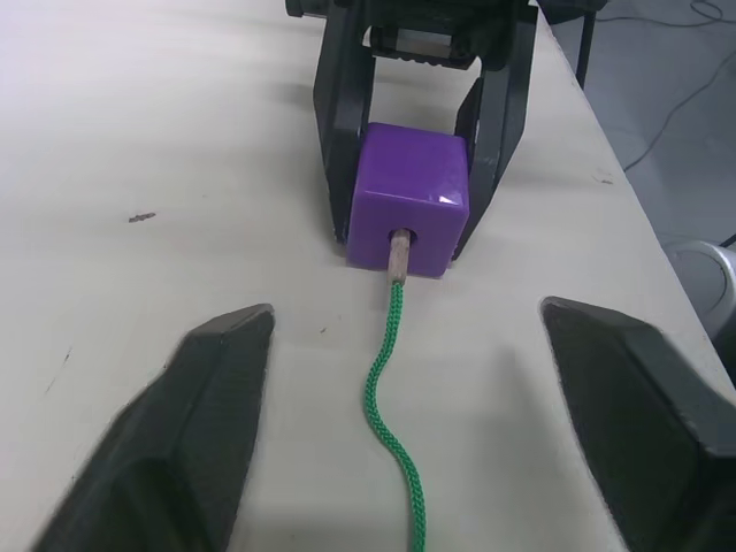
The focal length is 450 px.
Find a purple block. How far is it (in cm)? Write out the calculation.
Location: (412, 171)
Edges: (354, 192), (468, 211)
Apparent span = sqrt((468 - 354)**2 + (211 - 192)**2) = 116 px
Physical span ~ 2.7 cm
Depth = focal length * physical span / apparent span = 450 * 2.7 / 116 = 10.5 cm
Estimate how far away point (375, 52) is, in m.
0.14
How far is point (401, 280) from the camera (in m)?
0.11
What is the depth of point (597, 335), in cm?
7.7
